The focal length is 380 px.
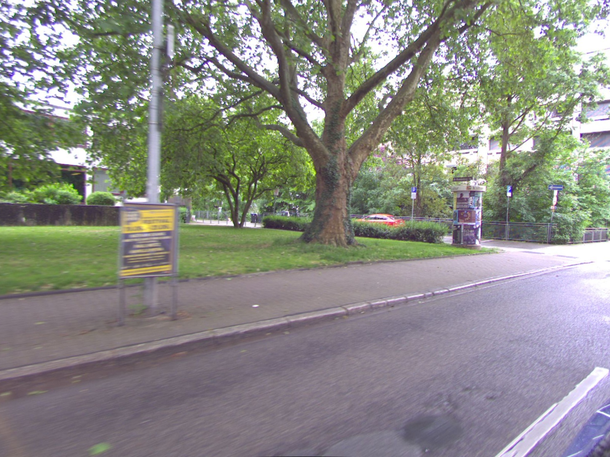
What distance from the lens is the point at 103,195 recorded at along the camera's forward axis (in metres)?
24.9

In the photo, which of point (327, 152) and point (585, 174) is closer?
point (327, 152)

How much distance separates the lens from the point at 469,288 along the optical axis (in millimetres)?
8711

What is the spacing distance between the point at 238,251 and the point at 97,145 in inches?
302

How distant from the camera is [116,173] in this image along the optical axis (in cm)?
1775

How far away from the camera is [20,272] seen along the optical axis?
672cm

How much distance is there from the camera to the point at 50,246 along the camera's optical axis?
11.5m

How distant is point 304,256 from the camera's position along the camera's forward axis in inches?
417

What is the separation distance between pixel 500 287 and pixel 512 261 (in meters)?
5.20

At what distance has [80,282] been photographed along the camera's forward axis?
21.9 ft

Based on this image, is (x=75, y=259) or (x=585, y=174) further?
(x=585, y=174)

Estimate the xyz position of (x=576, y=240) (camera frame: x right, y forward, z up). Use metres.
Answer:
(18.21, 25.39, -0.80)

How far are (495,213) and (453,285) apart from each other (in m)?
20.5

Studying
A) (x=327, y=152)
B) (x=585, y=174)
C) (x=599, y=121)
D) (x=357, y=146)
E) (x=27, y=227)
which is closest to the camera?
(x=327, y=152)

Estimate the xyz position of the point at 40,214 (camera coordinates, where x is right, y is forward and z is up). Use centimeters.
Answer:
(-1530, 2190, 81)

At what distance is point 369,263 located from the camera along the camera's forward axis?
1091 centimetres

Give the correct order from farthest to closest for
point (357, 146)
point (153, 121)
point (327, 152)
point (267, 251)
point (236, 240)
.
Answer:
point (236, 240), point (357, 146), point (327, 152), point (267, 251), point (153, 121)

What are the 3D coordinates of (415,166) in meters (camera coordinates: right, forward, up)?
(9.63, 32.82, 5.15)

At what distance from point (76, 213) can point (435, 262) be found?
847 inches

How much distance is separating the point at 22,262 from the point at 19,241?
17.4 ft

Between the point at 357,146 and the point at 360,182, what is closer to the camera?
the point at 357,146

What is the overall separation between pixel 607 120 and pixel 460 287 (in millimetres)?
42424

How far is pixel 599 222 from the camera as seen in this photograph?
93.5 ft
